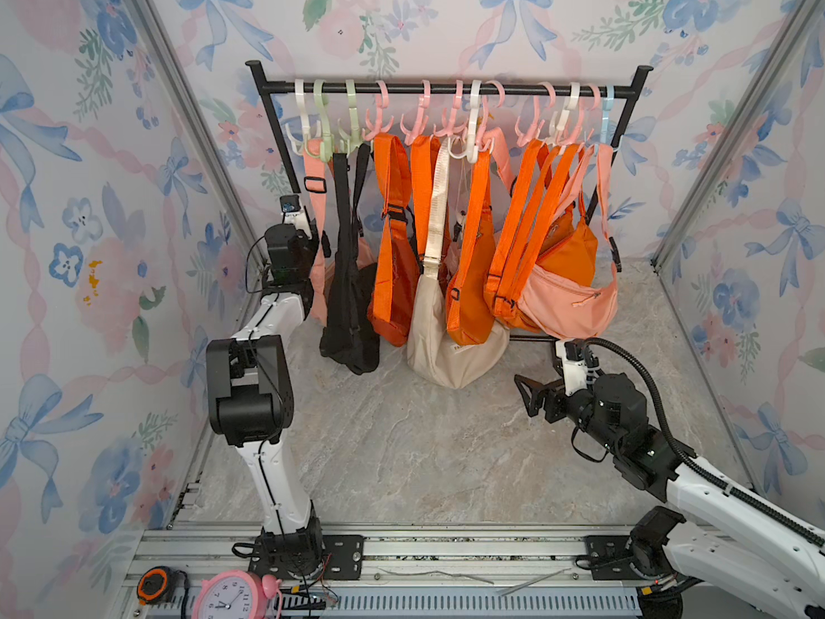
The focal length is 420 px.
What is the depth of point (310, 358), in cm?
103.4
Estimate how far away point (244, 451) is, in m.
0.563
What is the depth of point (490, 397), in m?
0.966
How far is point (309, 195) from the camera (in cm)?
80.5
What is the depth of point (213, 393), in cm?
53.5
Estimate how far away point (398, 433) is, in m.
0.911
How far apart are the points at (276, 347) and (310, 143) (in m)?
0.409
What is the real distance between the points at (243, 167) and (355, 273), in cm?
41.7
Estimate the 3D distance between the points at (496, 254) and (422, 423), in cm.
40.2
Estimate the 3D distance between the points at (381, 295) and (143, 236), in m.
0.450
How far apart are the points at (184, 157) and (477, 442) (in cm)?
89.1
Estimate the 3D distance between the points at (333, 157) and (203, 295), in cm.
50.1
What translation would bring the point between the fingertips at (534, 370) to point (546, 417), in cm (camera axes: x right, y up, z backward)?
0.1, -6.9, 8.0
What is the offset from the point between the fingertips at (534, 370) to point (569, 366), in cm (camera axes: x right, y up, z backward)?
3.2, 2.2, 10.7
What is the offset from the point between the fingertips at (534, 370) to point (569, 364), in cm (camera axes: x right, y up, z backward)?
3.2, 2.7, 10.9
